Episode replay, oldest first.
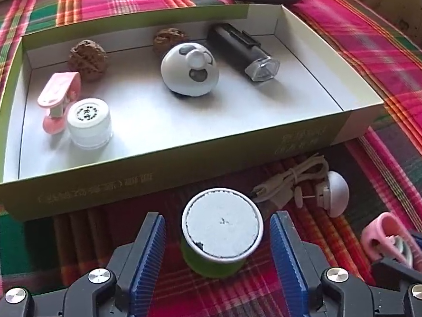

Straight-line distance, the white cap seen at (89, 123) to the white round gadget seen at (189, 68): 80 millimeters.
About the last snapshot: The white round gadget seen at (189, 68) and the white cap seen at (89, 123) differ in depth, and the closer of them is the white cap.
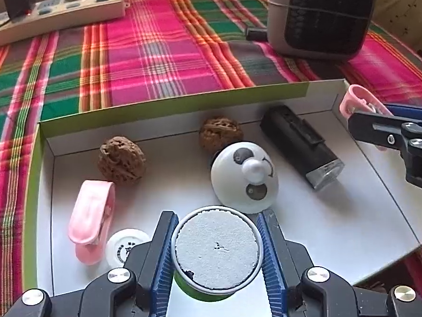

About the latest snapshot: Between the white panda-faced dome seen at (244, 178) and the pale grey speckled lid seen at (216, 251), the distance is 76 millimeters.
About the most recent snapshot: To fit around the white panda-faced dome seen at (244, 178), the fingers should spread 39 millimeters.
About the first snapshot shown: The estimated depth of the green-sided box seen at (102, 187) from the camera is 131 millimeters.
